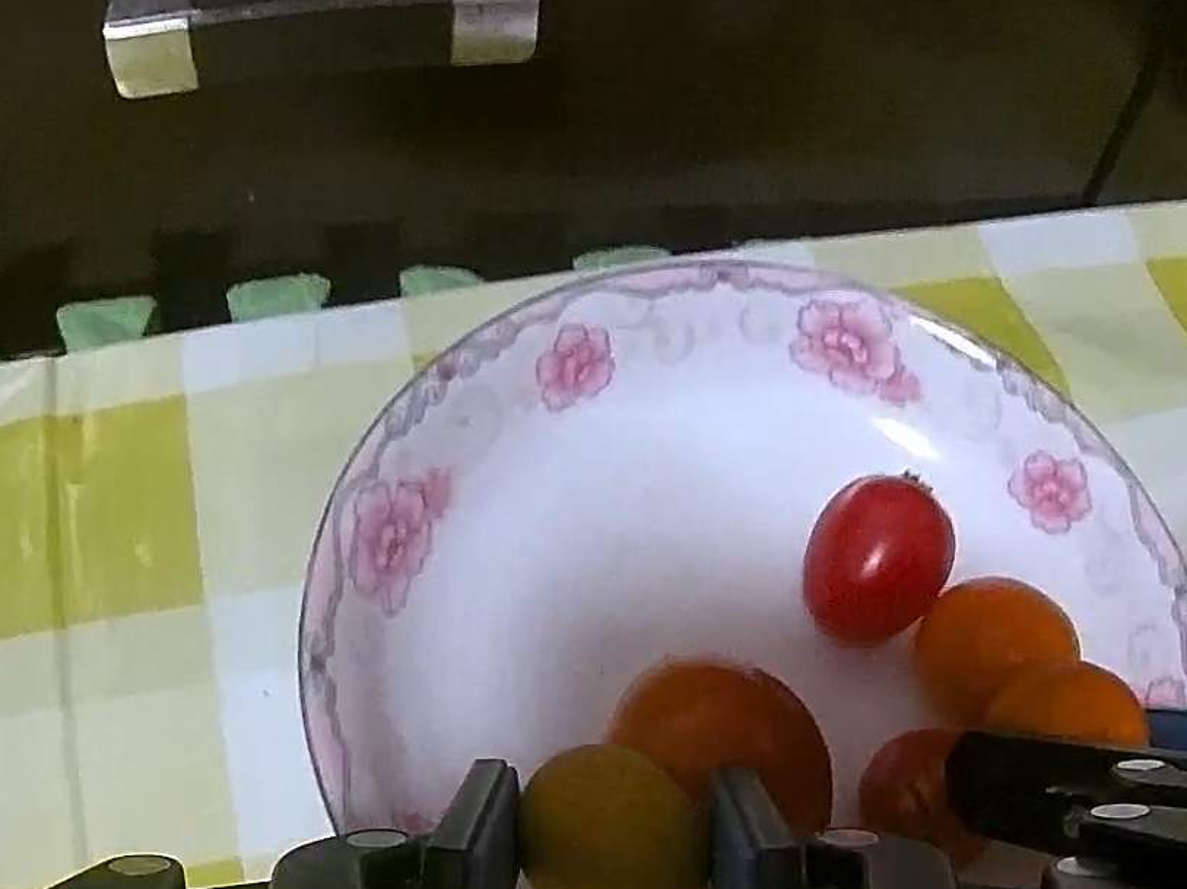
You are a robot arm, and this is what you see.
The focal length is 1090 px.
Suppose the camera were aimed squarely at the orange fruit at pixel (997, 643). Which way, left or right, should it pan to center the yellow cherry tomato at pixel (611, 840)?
Left.

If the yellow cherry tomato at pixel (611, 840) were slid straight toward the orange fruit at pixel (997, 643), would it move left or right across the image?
Right.

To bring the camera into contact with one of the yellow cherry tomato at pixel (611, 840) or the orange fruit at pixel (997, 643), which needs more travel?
The orange fruit.

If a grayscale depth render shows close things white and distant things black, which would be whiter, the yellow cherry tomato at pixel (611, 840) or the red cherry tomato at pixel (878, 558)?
The yellow cherry tomato.

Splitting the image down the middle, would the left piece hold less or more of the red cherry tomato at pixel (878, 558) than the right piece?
Less.

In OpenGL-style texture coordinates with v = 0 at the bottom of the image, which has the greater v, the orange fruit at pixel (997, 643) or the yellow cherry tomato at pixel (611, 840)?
The orange fruit.

